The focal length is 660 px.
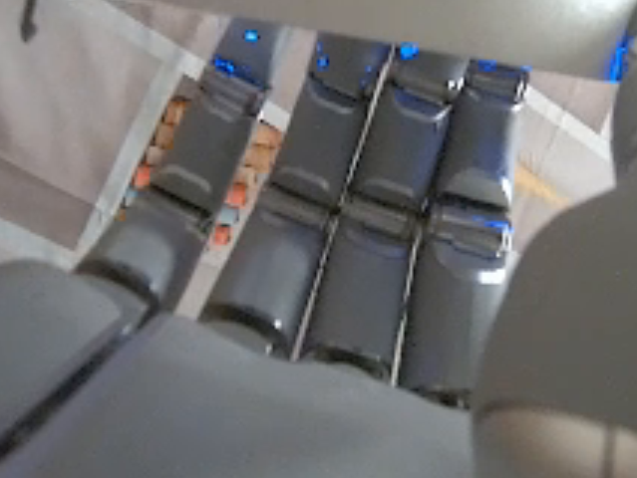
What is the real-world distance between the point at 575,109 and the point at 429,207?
67.6cm

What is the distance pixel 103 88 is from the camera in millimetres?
598

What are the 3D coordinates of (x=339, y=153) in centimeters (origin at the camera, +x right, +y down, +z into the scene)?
(0.5, -1.6, 13.3)

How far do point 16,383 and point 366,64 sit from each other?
0.090m

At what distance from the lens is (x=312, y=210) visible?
0.129 meters

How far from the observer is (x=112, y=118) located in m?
0.603

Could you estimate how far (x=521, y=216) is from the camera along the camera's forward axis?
0.729 meters

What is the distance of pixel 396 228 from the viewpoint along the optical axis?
5.02 inches

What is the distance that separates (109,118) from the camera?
603 millimetres

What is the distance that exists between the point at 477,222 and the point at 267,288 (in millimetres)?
42

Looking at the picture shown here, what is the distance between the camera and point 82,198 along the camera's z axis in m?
0.604

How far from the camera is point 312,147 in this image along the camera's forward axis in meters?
0.133

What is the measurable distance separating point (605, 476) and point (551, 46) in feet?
0.221

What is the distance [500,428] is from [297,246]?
0.251 feet

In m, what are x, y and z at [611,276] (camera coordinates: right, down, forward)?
(0.024, 0.003, 0.053)

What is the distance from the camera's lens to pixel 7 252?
0.591 metres

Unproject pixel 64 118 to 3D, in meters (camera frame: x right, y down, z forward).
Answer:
(-0.216, -0.098, 0.593)
